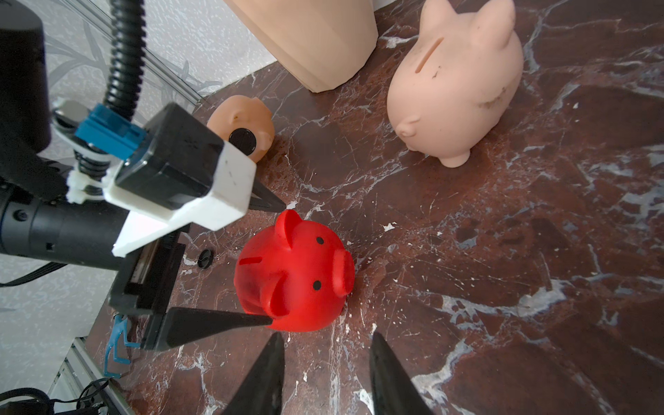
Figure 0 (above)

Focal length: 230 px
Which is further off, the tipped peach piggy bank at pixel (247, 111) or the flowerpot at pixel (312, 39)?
the tipped peach piggy bank
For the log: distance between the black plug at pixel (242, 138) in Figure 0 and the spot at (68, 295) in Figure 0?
approximately 625 millimetres
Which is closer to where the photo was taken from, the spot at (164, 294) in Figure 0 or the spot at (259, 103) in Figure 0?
the spot at (164, 294) in Figure 0
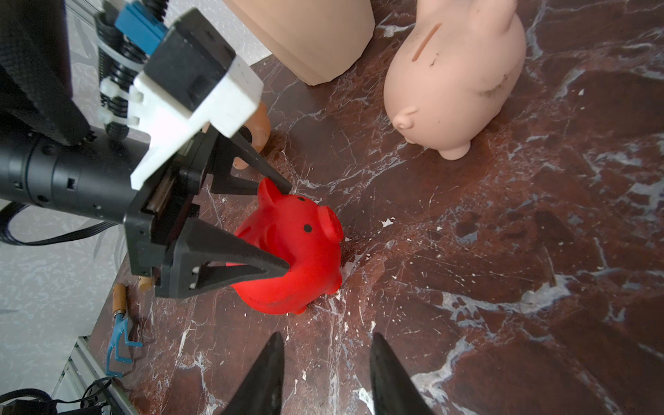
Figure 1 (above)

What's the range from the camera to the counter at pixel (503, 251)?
approximately 194 millimetres
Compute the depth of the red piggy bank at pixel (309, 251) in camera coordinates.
approximately 199 millimetres
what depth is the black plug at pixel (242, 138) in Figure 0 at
approximately 389 millimetres
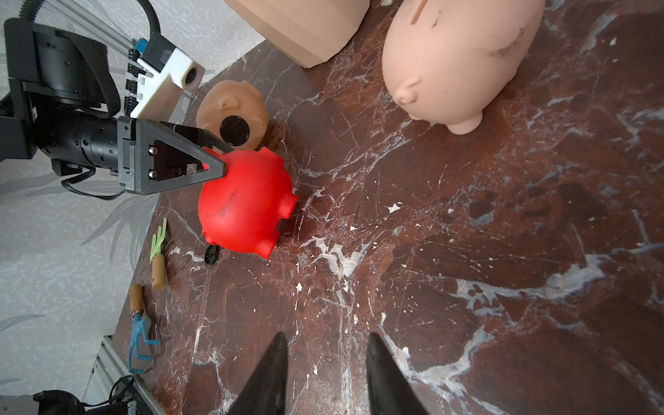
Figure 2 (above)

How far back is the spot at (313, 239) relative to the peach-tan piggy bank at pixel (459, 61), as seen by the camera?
approximately 135 millimetres
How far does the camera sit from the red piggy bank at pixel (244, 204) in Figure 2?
approximately 242 millimetres
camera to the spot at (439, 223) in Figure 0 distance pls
approximately 238 millimetres
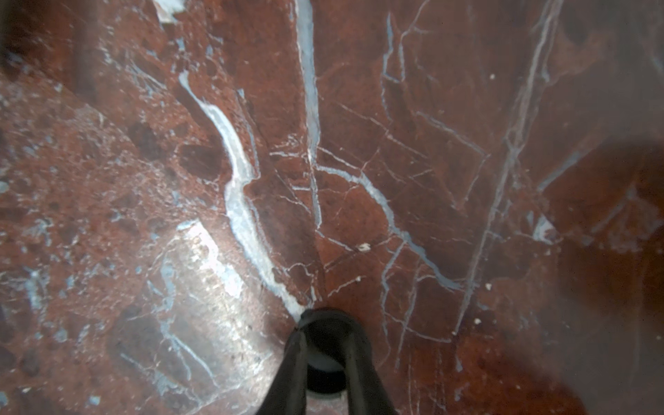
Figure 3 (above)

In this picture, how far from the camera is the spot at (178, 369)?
approximately 101 millimetres
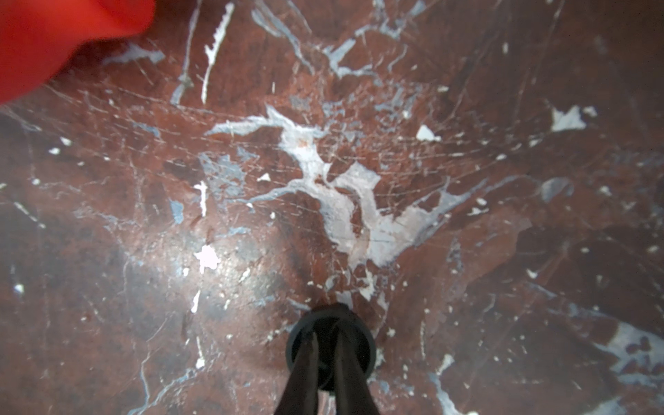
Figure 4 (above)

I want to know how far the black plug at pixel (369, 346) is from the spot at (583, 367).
approximately 94 millimetres
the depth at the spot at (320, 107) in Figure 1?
approximately 392 millimetres
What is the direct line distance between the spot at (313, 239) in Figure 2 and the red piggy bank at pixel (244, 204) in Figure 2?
approximately 94 millimetres
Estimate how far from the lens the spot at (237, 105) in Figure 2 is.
approximately 357 millimetres
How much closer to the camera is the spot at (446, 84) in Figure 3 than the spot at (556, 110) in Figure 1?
113 millimetres
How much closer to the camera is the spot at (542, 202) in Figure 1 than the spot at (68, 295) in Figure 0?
392 millimetres
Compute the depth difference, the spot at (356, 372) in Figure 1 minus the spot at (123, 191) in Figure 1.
approximately 72 millimetres
